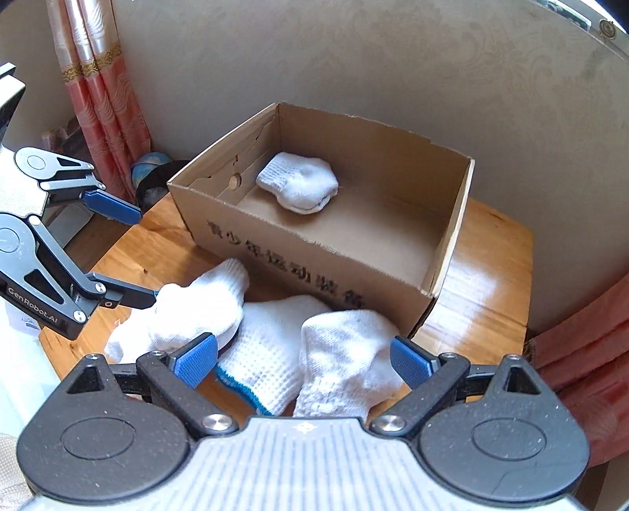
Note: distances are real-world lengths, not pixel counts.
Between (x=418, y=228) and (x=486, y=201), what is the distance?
0.34 m

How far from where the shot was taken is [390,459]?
0.04 metres

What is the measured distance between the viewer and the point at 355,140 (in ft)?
1.22

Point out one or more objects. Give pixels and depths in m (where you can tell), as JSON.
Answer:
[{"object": "pink cloth", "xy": [582, 373]}, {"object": "wooden table", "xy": [491, 251], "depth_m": 0.347}, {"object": "open cardboard box", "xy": [306, 256], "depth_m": 0.242}]

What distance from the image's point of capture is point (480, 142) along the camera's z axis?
0.47 meters

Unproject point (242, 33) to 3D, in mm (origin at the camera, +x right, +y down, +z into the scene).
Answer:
(-153, -566, 517)

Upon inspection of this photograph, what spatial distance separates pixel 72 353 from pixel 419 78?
0.73 meters

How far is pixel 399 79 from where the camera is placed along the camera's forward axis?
463 millimetres

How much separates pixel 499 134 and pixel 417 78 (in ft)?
0.63

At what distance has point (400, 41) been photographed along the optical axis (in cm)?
39.7

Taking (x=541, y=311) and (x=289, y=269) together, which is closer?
(x=289, y=269)

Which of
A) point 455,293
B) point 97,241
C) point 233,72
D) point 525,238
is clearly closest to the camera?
point 455,293

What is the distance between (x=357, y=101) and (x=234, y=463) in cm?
65.8

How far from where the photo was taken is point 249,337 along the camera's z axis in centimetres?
25.1

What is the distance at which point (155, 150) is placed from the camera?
1102 millimetres

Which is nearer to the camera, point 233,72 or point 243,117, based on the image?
point 233,72

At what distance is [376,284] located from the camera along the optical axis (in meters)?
0.22

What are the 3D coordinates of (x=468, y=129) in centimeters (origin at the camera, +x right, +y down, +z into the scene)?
(32.1, -27.7, 46.5)
